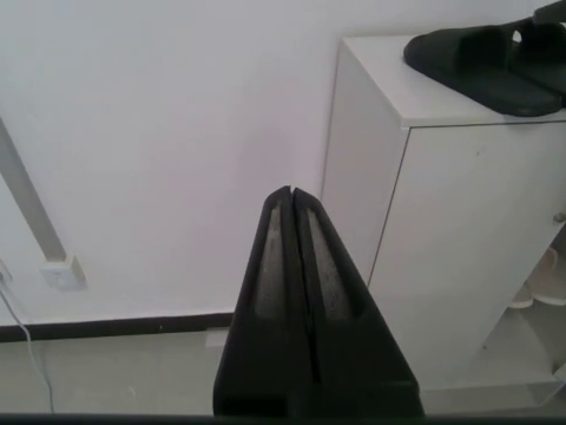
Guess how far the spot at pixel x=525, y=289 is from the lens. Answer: 655 mm
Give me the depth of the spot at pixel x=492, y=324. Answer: 591 mm
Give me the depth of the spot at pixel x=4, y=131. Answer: 538 mm
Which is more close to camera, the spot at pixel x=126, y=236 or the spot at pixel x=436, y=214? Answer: the spot at pixel x=436, y=214
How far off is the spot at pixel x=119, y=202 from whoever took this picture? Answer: 646 mm
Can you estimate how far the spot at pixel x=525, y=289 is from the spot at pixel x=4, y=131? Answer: 857 mm
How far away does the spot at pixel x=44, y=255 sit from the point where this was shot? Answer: 675 mm
